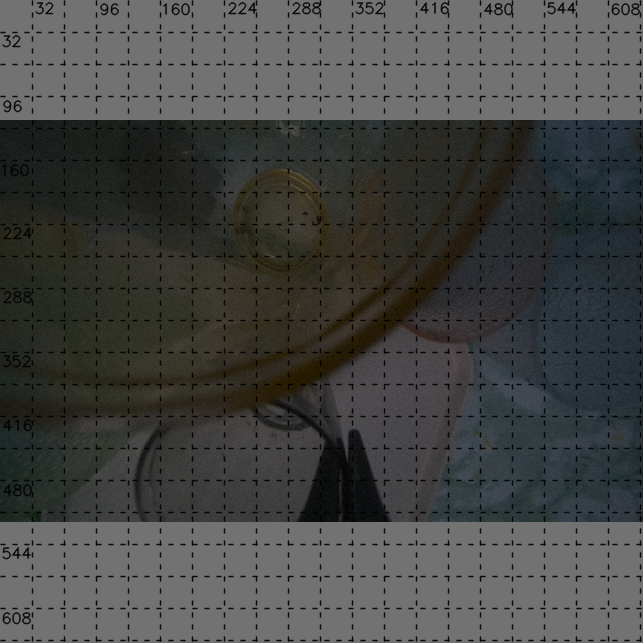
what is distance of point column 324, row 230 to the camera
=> about 15.3 centimeters
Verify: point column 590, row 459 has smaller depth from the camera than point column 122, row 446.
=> no
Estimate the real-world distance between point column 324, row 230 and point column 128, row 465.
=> about 21.1 centimeters
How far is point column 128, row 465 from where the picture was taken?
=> about 16.1 centimeters
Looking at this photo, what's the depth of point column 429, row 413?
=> about 17.7 centimeters
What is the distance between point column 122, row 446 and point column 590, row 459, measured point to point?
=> about 38.5 centimeters
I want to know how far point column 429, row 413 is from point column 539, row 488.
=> about 13.4 centimeters
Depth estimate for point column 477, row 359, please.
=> about 17.8 centimeters
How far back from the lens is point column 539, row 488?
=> about 20.2 centimeters
